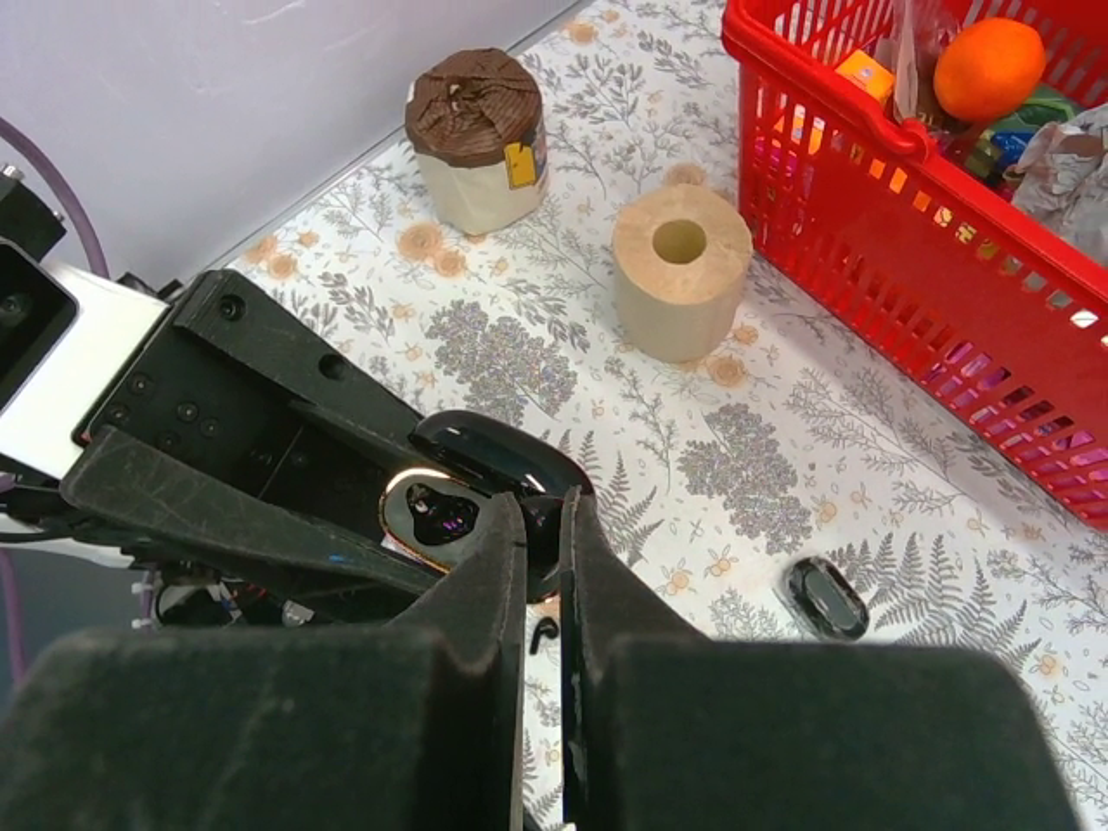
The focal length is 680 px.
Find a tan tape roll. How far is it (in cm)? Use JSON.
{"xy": [682, 246], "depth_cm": 53.0}
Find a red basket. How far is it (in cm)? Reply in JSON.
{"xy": [982, 307], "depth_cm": 42.7}
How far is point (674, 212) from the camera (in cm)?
52.2
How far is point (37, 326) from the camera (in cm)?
18.2
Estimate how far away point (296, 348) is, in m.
0.202
